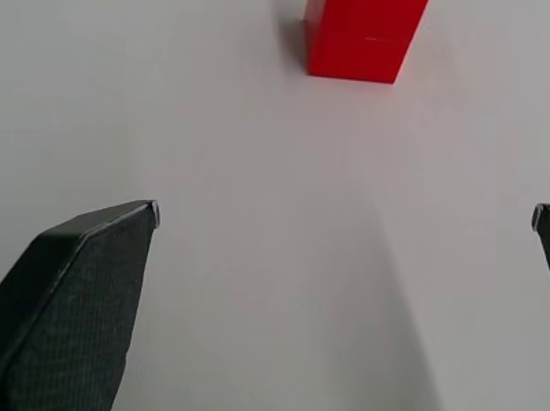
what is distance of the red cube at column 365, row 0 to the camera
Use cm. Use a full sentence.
The red cube at column 365, row 0 lies at roughly 15.8 centimeters from the camera.
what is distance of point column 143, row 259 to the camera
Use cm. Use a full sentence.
Point column 143, row 259 lies at roughly 9.5 centimeters from the camera.
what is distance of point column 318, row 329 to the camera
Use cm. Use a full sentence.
Point column 318, row 329 lies at roughly 12.7 centimeters from the camera.
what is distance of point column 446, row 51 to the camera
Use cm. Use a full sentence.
Point column 446, row 51 lies at roughly 19.4 centimeters from the camera.
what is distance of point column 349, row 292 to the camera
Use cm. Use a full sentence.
Point column 349, row 292 lies at roughly 13.3 centimeters from the camera.
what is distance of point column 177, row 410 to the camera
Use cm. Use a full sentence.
Point column 177, row 410 lies at roughly 10.8 centimeters from the camera.
